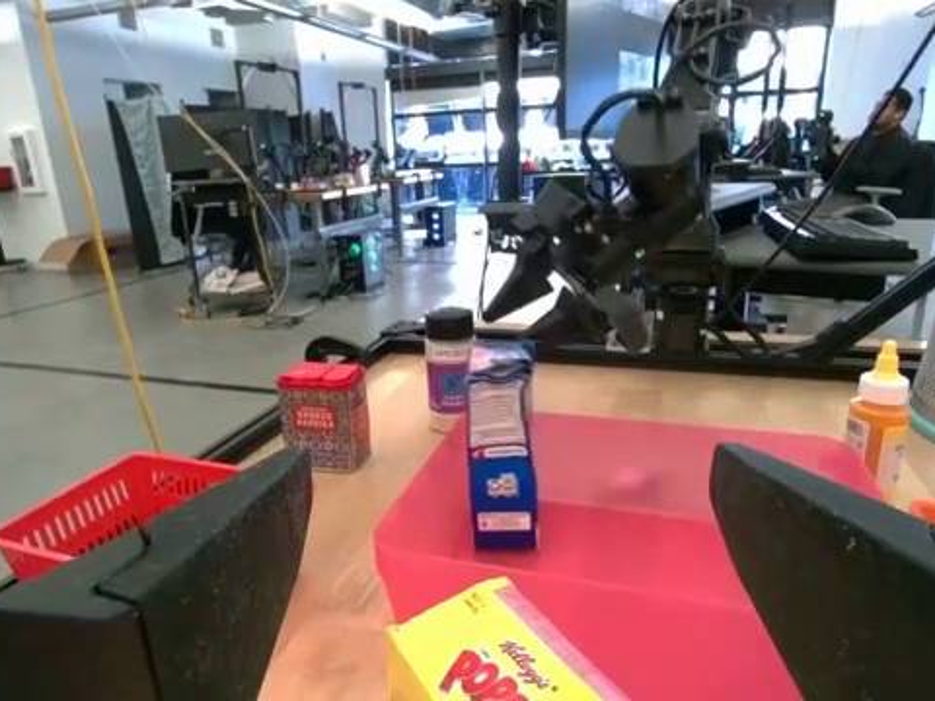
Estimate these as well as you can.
(1) Could the gripper sweep through the whole right half of the photo and hit the yellow squeeze bottle near (879, 405)?
Solution: yes
(2) If the robot was trying to centre the yellow squeeze bottle near (879, 405), did its aim overshoot to the right?
Solution: no
